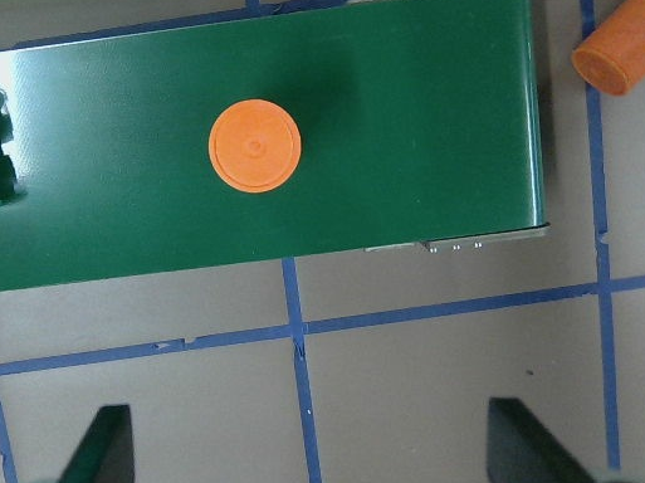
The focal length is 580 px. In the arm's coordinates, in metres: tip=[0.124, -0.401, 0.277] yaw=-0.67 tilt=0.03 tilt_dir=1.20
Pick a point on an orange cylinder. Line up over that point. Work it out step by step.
Orange cylinder: at (621, 52)
Where the gripper would land: (283, 250)
Gap right in the image ≈ 0.224 m
Gap up in the image ≈ 0.134 m
Image right, in the arm's axes = (cos(yaw), sin(yaw)) = (cos(-0.67), sin(-0.67)) = (0.784, -0.621)
Image up, in the arm's axes = (-sin(yaw), cos(yaw)) = (0.621, 0.784)
Move = gap right * image right + gap up * image up = 0.224 * (0.784, -0.621) + 0.134 * (0.621, 0.784) = (0.259, -0.034) m
Goal = tip + move = (0.124, -0.401) + (0.259, -0.034) = (0.383, -0.435) m
Distance to move = sqrt(0.259^2 + (-0.034)^2) = 0.261 m
Lined up to begin with (within 0.02 m)? 0.261 >= 0.02, so no
